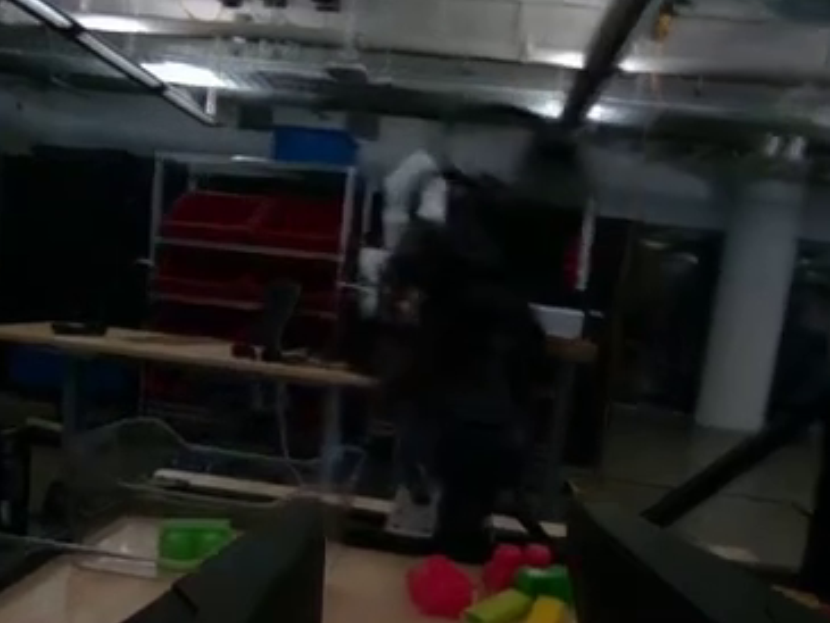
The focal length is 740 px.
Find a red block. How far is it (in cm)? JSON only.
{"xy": [440, 585], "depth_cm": 63.5}
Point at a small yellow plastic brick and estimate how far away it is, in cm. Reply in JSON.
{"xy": [546, 615], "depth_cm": 62.3}
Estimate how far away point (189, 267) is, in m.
3.494
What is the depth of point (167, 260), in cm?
349.9
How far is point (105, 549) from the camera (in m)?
0.689
